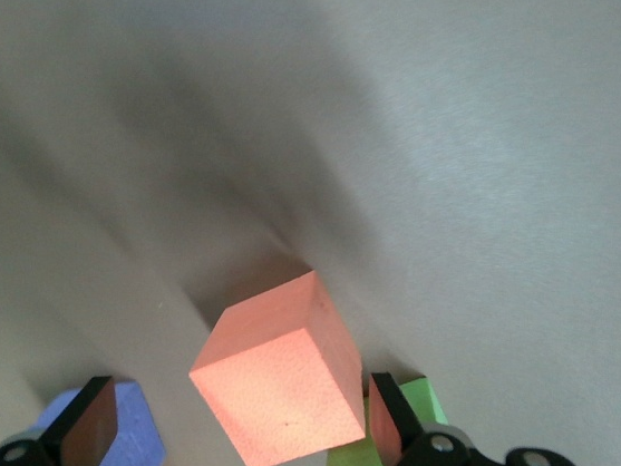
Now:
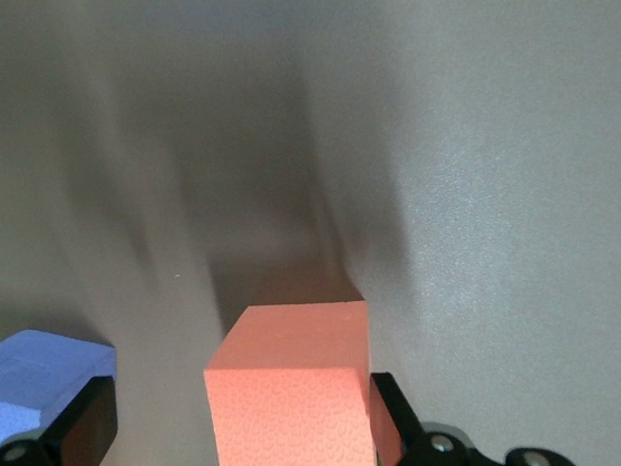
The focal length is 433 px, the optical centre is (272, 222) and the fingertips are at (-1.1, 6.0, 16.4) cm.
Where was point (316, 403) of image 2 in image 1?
[281, 368]
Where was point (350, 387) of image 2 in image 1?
[302, 345]
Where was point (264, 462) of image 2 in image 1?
[264, 428]
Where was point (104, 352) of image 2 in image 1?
[128, 388]
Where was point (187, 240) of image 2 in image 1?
[157, 271]
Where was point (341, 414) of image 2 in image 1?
[303, 369]
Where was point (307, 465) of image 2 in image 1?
[296, 418]
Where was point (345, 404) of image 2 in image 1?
[302, 360]
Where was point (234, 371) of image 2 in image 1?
[211, 365]
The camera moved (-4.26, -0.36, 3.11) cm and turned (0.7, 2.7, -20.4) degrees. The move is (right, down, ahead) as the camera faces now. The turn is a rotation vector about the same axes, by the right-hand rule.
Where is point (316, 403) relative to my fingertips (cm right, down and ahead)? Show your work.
In image 1: (281, 368)
Lens distortion: small
Without the rotation = (281, 368) rotated by (-0.7, -2.7, 20.4) degrees = (208, 365)
Shift in x = 208 - 316 = -108 px
Pixels from centre = 208 - 272 = -64 px
Depth = (focal length * move right - pixels from centre * move ahead) / shift = (433 * (-4.26) - (-64) * 3.11) / (-108) = (-1844.58 - (-199.04)) / (-108) = -1645.54 / (-108) = 15.2 cm
Right of the camera = (x - centre x) * depth / focal length = (316 - 272) * 15.2 / 433 = 1.5 cm
Down from the camera = (y - centre y) * depth / focal length = (403 - 222) * 15.2 / 433 = 6.4 cm
From the fingertips = (right, down, depth) - fingertips = (1.5, 6.4, 15.2) - (-1.1, 6.0, 16.4) = (2.6, 0.4, -1.2) cm
Would the fingertips close on that exact spot? maybe
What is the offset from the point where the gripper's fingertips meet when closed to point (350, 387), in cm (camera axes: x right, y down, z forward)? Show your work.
In image 1: (302, 345)
Lens distortion: small
Without the rotation = (302, 345) rotated by (-0.7, -2.7, 20.4) degrees = (236, 350)
Shift in x = 236 - 350 = -114 px
Pixels from centre = 236 - 272 = -36 px
Depth = (focal length * move right - pixels from centre * move ahead) / shift = (433 * (-4.26) - (-36) * 3.11) / (-114) = (-1844.58 - (-111.96)) / (-114) = -1732.62 / (-114) = 15.2 cm
Right of the camera = (x - centre x) * depth / focal length = (350 - 272) * 15.2 / 433 = 2.7 cm
Down from the camera = (y - centre y) * depth / focal length = (387 - 222) * 15.2 / 433 = 5.8 cm
From the fingertips = (right, down, depth) - fingertips = (2.7, 5.8, 15.2) - (-1.1, 6.0, 16.4) = (3.8, -0.2, -1.2) cm
Would the fingertips close on that exact spot? maybe
